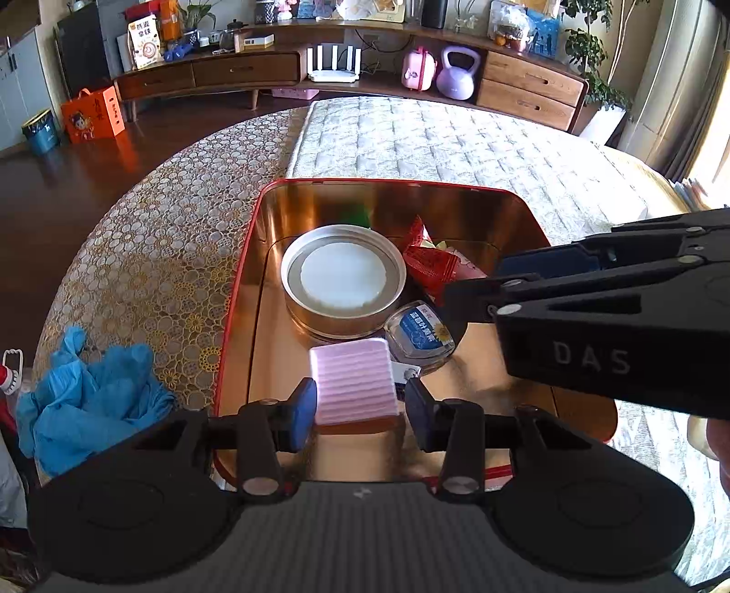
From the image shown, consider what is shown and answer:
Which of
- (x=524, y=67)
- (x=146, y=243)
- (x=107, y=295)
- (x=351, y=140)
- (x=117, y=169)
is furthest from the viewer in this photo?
(x=117, y=169)

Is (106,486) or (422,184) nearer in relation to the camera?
(106,486)

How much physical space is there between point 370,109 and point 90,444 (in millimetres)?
460

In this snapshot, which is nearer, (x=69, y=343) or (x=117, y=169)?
(x=69, y=343)

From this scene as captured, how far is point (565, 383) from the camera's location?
0.07m

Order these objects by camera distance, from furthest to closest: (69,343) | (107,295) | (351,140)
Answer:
(351,140), (107,295), (69,343)

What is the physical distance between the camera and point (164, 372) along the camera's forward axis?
0.631 ft

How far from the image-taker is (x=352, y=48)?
1332mm

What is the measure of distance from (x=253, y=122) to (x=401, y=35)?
60.00 inches

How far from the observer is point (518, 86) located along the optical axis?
1201 millimetres

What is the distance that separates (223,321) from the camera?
219 mm

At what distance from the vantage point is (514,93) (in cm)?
123.3

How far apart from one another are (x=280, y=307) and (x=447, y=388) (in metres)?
0.12

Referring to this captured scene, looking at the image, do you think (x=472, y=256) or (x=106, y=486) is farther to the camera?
(x=472, y=256)

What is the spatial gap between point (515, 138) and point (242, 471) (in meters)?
0.52

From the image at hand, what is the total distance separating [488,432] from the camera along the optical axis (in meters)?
0.09

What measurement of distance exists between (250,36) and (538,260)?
176.3 cm

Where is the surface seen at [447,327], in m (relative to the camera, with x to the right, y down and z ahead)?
(0.050, 0.014, 0.195)

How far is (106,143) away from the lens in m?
1.38

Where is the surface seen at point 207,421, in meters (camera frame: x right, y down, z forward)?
(-0.043, 0.033, 0.085)

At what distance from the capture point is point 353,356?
16.3 centimetres

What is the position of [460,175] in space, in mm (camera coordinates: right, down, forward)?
(106, -137, 338)

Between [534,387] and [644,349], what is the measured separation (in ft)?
0.53
